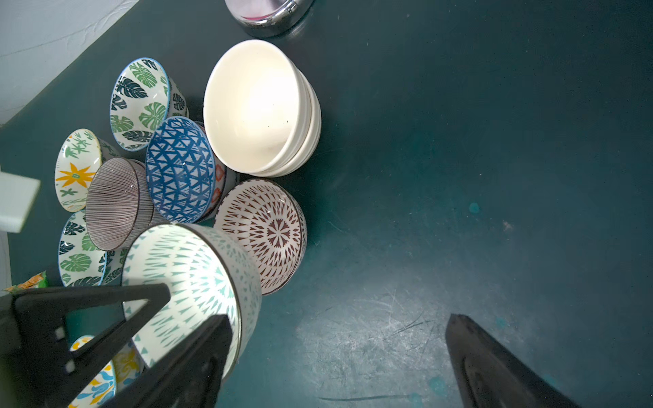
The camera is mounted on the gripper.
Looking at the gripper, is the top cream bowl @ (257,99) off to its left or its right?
Left.

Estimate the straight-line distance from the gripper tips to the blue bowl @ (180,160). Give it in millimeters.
316 mm.

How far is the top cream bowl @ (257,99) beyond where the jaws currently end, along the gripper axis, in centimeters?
22.6 cm.

